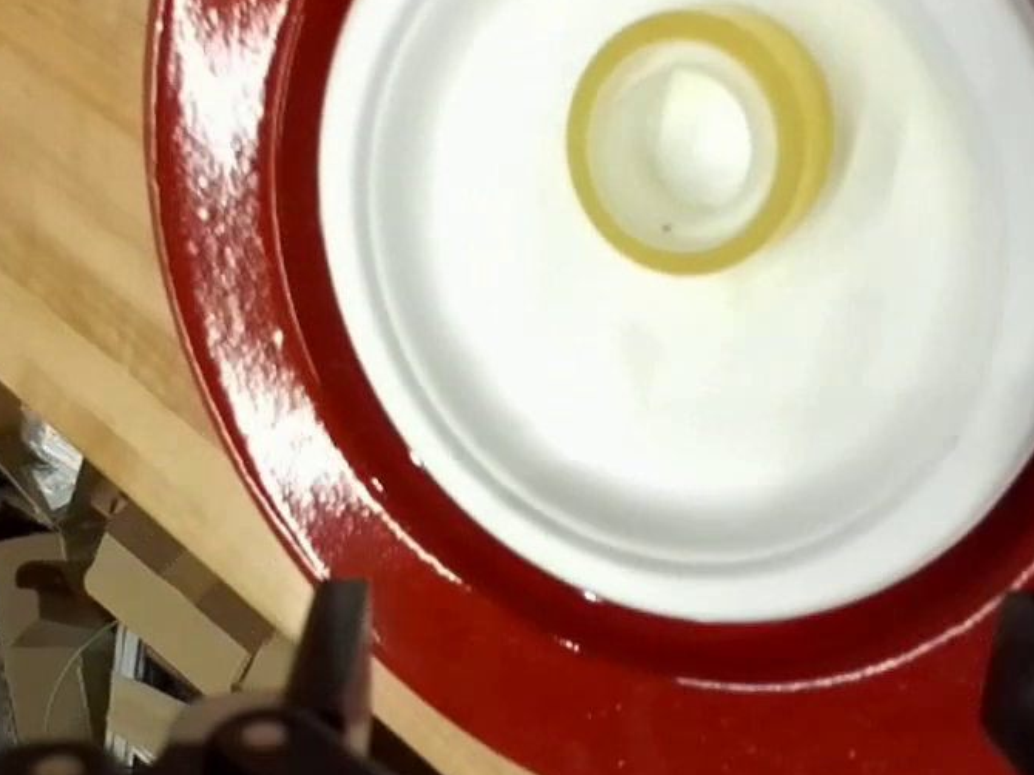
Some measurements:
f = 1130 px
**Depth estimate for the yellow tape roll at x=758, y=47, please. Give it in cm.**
20.7

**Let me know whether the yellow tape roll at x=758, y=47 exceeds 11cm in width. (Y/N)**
N

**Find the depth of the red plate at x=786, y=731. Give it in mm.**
257

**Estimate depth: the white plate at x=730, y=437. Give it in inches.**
9.7

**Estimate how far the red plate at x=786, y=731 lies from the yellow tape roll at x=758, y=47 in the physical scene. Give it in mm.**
146

